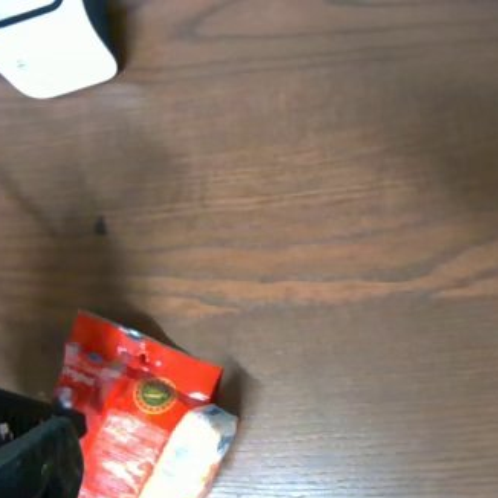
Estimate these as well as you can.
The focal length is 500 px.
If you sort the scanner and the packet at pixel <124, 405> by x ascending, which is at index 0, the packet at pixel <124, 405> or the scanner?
the scanner
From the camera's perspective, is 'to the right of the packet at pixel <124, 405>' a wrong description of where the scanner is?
yes
